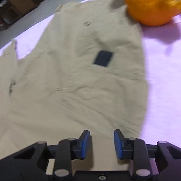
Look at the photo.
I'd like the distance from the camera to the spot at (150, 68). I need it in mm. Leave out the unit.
185

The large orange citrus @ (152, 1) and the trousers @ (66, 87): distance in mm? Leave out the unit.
184

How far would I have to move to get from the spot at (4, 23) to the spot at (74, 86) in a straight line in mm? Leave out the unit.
2536

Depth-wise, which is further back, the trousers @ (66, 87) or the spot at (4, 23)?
spot at (4, 23)

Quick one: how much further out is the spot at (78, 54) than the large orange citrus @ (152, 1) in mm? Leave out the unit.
80

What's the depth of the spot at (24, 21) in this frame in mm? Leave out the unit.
1685

